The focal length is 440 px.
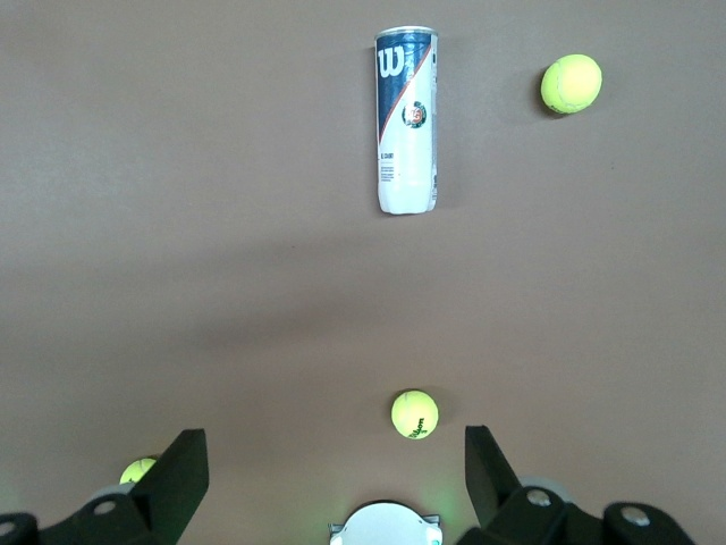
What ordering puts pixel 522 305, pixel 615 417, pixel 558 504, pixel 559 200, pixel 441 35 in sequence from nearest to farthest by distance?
pixel 558 504 < pixel 441 35 < pixel 559 200 < pixel 522 305 < pixel 615 417

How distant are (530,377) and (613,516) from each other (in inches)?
23.86

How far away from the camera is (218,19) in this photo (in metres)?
0.551

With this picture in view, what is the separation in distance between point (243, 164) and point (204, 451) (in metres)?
0.490

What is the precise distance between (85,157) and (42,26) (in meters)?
0.164

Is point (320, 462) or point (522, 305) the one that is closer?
point (522, 305)

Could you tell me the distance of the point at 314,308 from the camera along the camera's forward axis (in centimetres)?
64.6

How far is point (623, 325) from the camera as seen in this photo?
0.635 meters

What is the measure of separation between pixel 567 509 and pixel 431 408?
54.7 cm

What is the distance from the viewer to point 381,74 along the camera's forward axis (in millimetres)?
513

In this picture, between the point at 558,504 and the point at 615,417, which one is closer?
the point at 558,504

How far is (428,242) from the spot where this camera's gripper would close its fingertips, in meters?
0.474

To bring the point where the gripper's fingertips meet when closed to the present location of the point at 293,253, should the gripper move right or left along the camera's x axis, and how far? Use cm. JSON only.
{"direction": "left", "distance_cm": 9.2}

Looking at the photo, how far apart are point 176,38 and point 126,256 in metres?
0.306

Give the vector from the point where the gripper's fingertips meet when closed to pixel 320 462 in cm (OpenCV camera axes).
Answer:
(-6.3, 24.8, 55.1)

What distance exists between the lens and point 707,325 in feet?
2.068

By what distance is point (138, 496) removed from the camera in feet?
0.369

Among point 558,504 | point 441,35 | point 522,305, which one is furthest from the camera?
point 522,305

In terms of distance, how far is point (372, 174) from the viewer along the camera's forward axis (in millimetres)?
596

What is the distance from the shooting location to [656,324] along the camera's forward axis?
2.077 feet

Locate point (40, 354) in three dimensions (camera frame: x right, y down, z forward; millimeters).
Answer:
(-511, 126, 683)

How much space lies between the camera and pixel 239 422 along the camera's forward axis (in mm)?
701

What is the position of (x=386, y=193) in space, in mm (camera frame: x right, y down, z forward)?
(25, -100, 546)

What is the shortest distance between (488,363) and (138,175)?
1.873 feet

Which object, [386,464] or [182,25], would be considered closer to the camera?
[182,25]

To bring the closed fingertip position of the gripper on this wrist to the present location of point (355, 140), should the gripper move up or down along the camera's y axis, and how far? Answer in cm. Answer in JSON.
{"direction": "up", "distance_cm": 23.8}

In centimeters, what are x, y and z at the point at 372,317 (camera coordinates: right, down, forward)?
(1.0, 6.3, 64.7)
